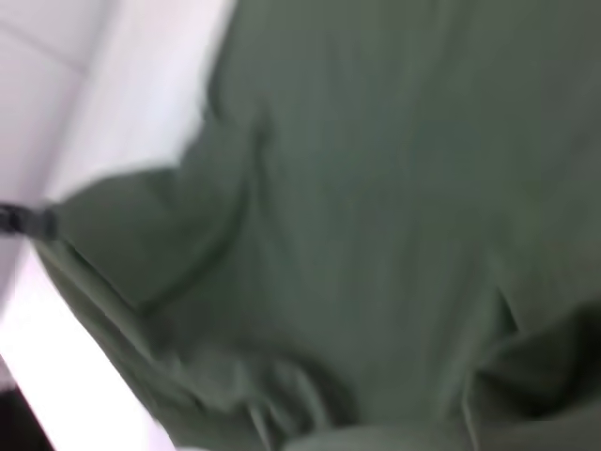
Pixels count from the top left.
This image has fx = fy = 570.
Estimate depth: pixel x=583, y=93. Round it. 30 cm, roughly.
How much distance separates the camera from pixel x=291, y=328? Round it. Close to 40 cm.
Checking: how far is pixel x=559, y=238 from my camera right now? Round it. Close to 28 cm.
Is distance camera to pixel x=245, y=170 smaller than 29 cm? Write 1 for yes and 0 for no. 0
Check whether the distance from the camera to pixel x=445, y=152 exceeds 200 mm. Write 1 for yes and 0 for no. 1
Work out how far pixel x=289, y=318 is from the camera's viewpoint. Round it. Estimated at 40 cm.
